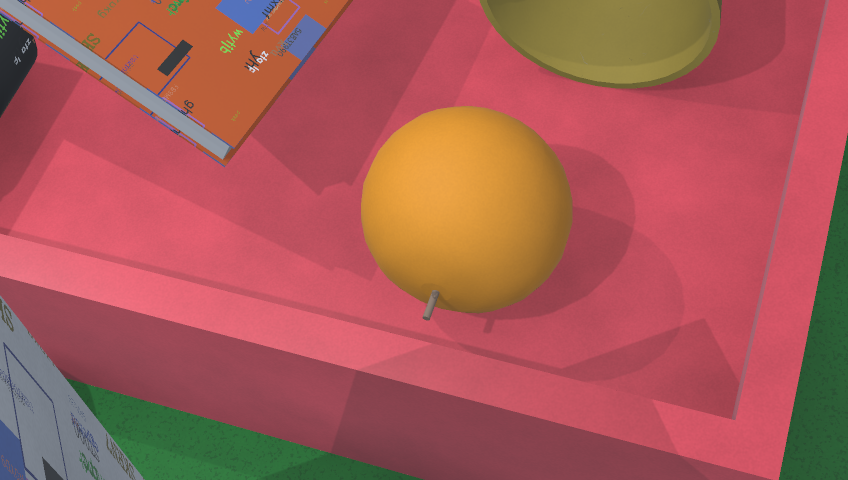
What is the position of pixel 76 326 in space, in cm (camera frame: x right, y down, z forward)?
(-11.1, 2.8, 39.7)

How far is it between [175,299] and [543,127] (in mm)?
173

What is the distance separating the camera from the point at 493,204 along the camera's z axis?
1.267ft

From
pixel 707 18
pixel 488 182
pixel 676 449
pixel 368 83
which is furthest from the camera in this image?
pixel 368 83

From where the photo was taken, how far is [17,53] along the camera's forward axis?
485mm

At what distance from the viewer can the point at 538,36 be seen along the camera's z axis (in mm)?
488

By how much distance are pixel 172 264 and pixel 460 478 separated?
0.460ft

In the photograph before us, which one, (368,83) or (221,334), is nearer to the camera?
(221,334)

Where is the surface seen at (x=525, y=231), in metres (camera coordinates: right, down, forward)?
(0.032, -0.003, 0.391)

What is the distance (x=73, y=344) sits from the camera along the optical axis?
0.413 meters

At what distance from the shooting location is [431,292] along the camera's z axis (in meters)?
0.407

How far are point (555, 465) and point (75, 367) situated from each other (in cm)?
17.5

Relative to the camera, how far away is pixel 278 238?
46.5 cm

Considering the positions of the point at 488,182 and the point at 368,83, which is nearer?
the point at 488,182

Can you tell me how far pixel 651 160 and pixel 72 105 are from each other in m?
0.234

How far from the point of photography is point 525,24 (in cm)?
48.6

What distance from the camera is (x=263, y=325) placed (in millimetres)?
363

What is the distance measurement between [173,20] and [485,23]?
142 mm

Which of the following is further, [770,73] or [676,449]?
[770,73]

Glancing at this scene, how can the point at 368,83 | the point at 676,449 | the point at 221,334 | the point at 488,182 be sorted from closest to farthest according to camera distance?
1. the point at 676,449
2. the point at 221,334
3. the point at 488,182
4. the point at 368,83

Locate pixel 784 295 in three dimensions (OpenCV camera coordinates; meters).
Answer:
(0.101, 0.016, 0.351)

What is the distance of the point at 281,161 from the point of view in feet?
1.589

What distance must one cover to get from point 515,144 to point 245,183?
129mm
